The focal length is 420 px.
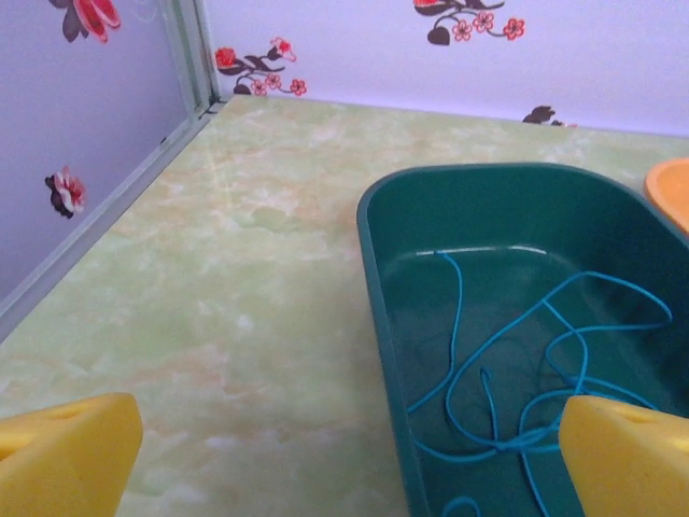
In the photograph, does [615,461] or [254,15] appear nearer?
[615,461]

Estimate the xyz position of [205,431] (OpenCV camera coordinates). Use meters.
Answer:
(-0.067, 0.084, 0.203)

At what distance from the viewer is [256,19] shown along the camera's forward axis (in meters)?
0.469

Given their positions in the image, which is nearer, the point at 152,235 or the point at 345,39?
the point at 152,235

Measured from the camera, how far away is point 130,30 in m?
0.407

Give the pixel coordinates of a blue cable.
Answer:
(501,442)

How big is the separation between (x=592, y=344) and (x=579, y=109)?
33.4 centimetres

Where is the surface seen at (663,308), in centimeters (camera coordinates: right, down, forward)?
(16.5, 2.6, 21.7)

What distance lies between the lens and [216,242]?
302 mm

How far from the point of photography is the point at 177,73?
48.8 centimetres

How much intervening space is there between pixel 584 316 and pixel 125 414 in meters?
0.249

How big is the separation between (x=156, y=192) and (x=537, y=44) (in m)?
0.399

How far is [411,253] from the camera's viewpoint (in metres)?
0.280

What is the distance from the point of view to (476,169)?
0.837ft

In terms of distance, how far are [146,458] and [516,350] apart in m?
0.196

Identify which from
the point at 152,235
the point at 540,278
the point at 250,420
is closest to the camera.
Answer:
the point at 250,420

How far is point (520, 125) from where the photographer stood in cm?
44.0

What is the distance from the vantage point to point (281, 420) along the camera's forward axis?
0.208 metres
